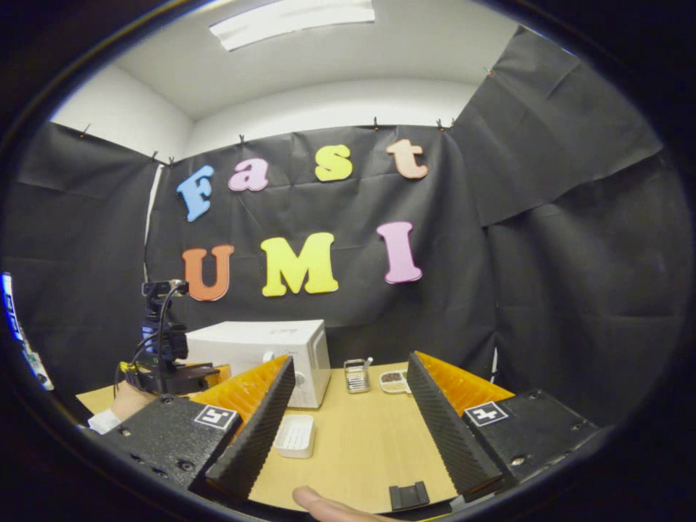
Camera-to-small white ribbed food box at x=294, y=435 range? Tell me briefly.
34.5 cm, roughly.
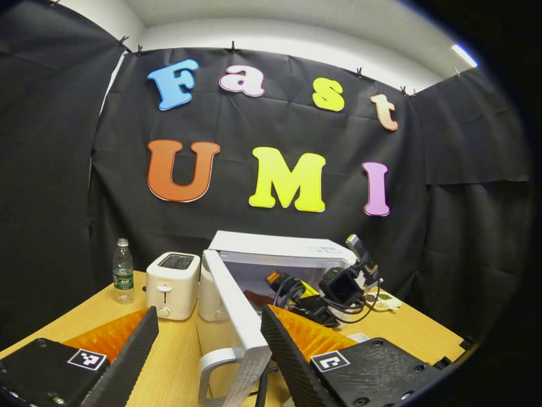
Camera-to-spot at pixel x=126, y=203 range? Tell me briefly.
74.8 cm, roughly.
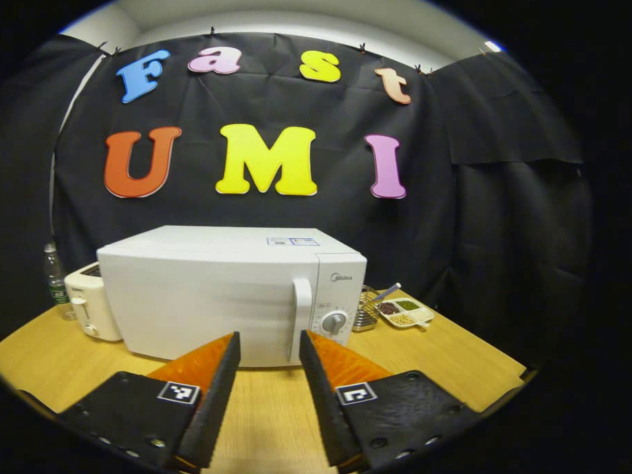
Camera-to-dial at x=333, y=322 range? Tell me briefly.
31.0 cm, roughly.
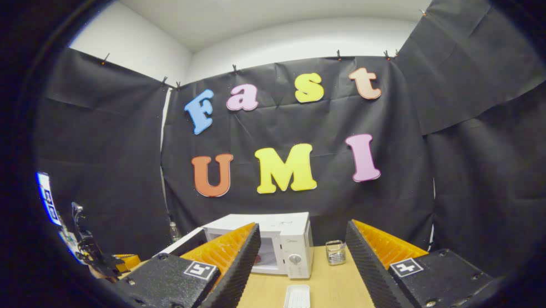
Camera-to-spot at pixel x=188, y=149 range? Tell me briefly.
116.0 cm, roughly.
